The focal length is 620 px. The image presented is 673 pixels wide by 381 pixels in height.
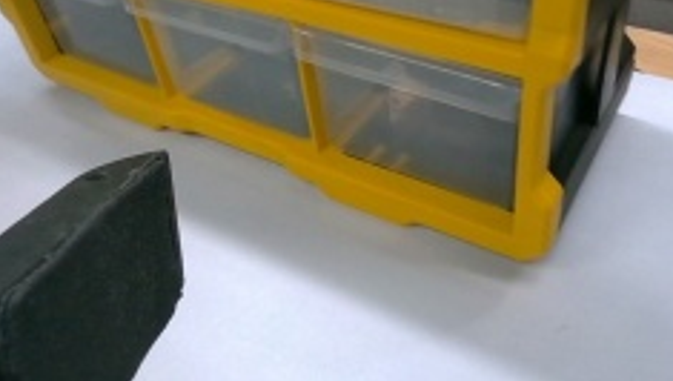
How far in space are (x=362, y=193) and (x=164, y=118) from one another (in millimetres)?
152

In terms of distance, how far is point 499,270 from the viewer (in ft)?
0.99

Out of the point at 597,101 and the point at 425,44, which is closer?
the point at 425,44

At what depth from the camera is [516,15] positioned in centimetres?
22.6

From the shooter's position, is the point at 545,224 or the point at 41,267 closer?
the point at 41,267

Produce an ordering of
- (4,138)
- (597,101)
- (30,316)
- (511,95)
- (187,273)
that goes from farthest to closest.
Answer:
(4,138) > (187,273) > (597,101) > (511,95) > (30,316)

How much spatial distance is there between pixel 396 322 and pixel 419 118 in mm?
95

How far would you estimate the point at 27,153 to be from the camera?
0.43 meters

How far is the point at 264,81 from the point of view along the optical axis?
350 millimetres

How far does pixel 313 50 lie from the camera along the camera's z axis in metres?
0.29

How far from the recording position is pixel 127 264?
0.09 meters

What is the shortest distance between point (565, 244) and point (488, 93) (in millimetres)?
106

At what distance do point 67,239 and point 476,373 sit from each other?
224 millimetres

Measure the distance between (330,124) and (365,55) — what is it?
6.7 centimetres

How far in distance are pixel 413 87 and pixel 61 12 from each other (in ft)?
0.94

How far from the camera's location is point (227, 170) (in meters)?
0.39

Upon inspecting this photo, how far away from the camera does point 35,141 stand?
435 millimetres

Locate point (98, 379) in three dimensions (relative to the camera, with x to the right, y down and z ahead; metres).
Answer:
(-0.028, 0.022, 0.079)

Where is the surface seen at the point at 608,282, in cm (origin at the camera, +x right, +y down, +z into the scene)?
(12.9, 4.4, 28.6)

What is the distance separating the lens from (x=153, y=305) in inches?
3.62

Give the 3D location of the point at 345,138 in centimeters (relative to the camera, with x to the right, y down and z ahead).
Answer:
(0.5, -2.8, 33.7)

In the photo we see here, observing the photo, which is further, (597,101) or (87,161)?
(87,161)

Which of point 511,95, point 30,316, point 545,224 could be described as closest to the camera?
point 30,316
